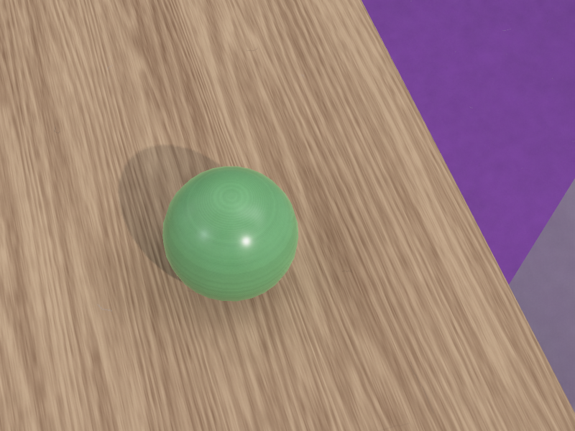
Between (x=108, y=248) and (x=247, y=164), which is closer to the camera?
(x=108, y=248)

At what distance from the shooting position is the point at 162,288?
0.364 meters

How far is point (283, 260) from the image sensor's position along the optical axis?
335mm

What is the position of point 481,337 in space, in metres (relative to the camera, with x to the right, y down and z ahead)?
(0.084, 0.053, 0.362)

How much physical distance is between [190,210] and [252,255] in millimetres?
30

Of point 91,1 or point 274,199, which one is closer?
point 274,199

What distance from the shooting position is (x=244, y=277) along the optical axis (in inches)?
12.86

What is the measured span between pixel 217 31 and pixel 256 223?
0.165 m

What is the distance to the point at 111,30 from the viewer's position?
1.461 feet

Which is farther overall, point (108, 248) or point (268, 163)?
point (268, 163)

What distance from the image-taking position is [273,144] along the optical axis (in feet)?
1.348

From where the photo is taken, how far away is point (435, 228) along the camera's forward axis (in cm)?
39.0

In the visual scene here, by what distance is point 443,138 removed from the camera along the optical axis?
1.335 meters

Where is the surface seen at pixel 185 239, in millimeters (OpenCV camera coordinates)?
(-40, 9, 325)

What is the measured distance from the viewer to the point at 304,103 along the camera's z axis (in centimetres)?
42.6

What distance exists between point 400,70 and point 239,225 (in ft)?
3.727

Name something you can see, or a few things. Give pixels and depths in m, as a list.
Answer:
- ball (230,233): 0.320 m

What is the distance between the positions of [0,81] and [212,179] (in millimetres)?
156
